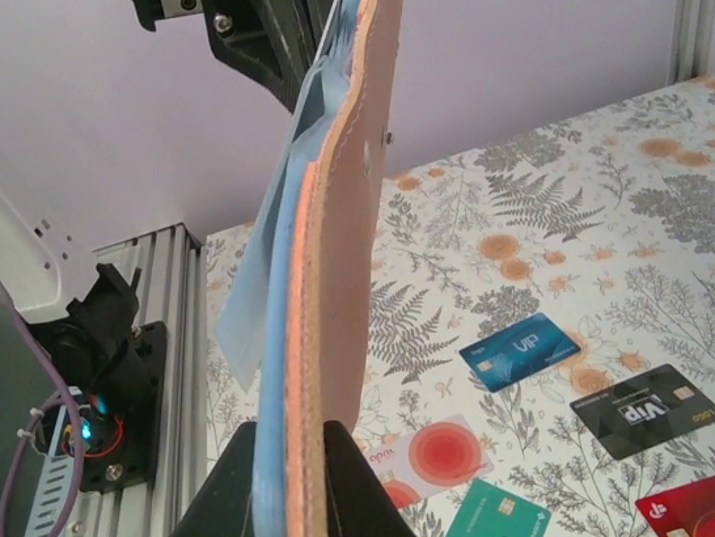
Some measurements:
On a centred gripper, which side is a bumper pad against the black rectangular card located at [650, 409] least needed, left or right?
left

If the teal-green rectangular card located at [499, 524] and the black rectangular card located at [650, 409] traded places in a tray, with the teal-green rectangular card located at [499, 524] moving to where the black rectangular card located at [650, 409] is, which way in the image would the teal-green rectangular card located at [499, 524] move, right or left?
right

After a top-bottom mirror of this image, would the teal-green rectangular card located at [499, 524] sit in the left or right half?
right

